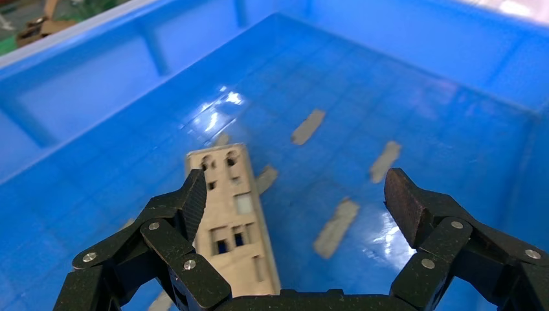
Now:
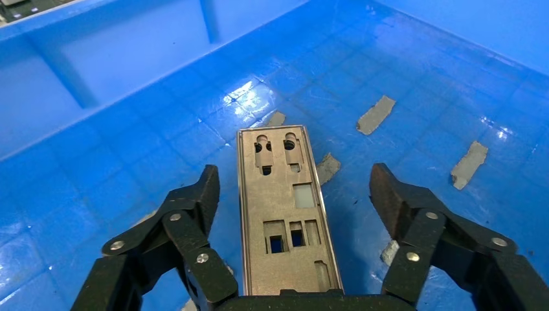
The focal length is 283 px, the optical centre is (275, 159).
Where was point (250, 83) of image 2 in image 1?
[199, 109]
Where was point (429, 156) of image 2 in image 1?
[352, 158]
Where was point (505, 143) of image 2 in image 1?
[414, 140]
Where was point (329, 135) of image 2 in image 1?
[268, 148]
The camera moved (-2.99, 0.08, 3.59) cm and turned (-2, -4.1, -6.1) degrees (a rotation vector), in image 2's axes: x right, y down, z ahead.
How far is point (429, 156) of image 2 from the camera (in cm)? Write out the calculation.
Match in image 1: (352, 158)
Lens distortion: small
Without the rotation = (352, 158) rotated by (2, 4.1, 6.1) degrees = (374, 157)
Shift in x = 374 - 429 = -55 px
Pixels from centre = 374 - 275 = 99 px
Depth = (focal length · move right - pixels from centre · move ahead) / shift = (283 · (-2.99) - 99 · 3.59) / (-55) = (-846.17 - 355.41) / (-55) = -1201.58 / (-55) = 21.8 cm
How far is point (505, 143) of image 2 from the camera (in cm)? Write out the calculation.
Match in image 1: (414, 140)
Lens distortion: small
Without the rotation = (414, 140) rotated by (2, 4.1, 6.1) degrees = (442, 146)
Shift in x = 442 - 505 = -63 px
Pixels from centre = 442 - 275 = 167 px
Depth = (focal length · move right - pixels from centre · move ahead) / shift = (283 · (-2.99) - 167 · 3.59) / (-63) = (-846.17 - 599.53) / (-63) = -1445.7 / (-63) = 22.9 cm
